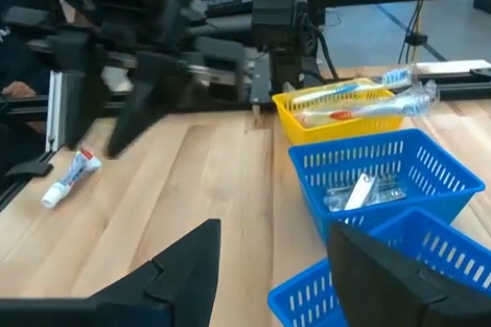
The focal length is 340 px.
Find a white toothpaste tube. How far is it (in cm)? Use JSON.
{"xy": [86, 163], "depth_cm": 45.1}
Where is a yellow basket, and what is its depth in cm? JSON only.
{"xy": [364, 125], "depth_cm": 41.3}
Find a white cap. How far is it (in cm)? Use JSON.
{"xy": [55, 193], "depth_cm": 39.9}
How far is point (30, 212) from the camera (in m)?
0.401
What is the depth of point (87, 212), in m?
0.393
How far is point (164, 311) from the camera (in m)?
0.057
